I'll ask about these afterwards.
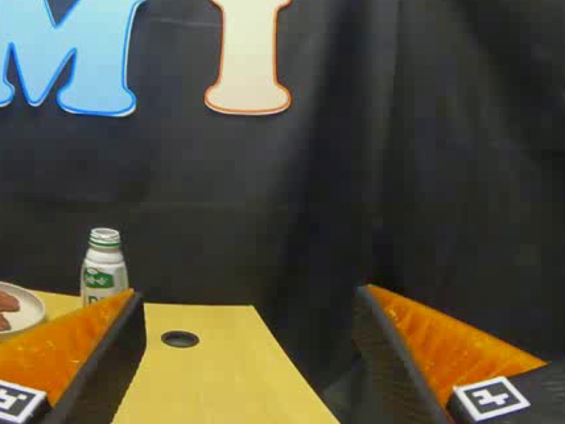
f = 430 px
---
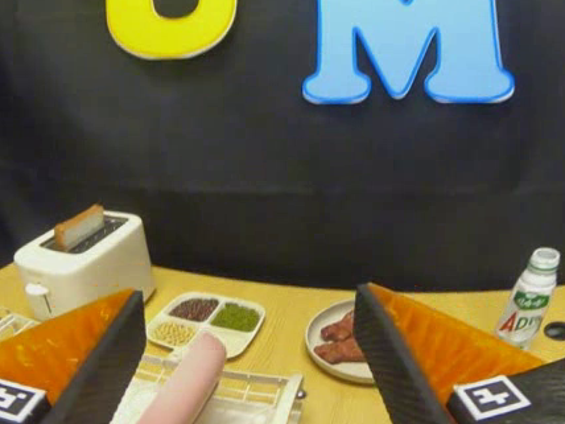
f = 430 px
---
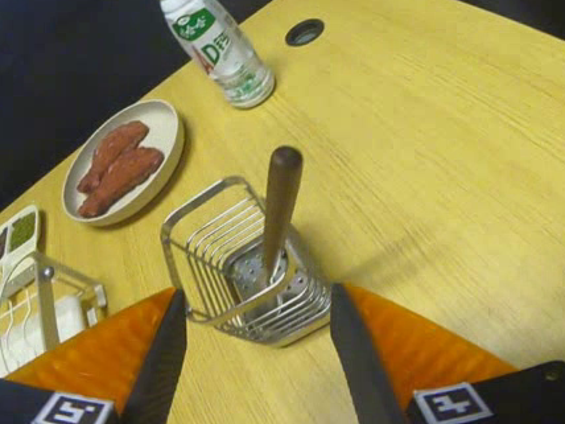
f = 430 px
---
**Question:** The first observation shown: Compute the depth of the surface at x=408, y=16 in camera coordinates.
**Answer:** 79.0 centimeters.

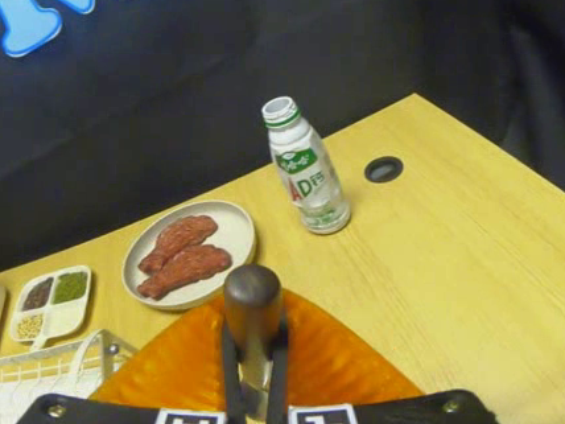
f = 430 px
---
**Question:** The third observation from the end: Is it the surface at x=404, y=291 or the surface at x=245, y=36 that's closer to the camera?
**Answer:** Looks like the surface at x=245, y=36.

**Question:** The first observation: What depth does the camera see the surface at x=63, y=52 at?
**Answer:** The surface at x=63, y=52 sits about 65.3 centimeters away.

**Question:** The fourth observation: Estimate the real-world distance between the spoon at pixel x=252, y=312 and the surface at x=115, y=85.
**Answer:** Around 60.2 centimeters, point to point.

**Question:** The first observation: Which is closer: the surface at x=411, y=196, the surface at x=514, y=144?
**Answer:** The surface at x=514, y=144 sits closer.

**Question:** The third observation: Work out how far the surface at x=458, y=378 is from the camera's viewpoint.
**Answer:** 9.5 centimeters from the camera.

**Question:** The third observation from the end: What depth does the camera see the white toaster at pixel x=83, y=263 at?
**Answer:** Maybe 50.8 centimeters.

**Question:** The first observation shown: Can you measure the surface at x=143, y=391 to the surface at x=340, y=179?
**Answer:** That's roughly 58.9 centimeters.

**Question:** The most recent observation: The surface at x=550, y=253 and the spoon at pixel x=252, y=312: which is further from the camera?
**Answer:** I'd go with the surface at x=550, y=253.

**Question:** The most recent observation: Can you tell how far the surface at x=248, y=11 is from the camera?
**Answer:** I'd say 58.4 centimeters.

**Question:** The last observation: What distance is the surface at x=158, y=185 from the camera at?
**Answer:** Estimated at 72.1 centimeters.

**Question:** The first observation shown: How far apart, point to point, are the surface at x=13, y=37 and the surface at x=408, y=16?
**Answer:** That's roughly 79.4 centimeters.

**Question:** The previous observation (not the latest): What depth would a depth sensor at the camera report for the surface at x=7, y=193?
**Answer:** Maybe 67.1 centimeters.

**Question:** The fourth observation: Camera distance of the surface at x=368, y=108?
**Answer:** 74.1 centimeters.

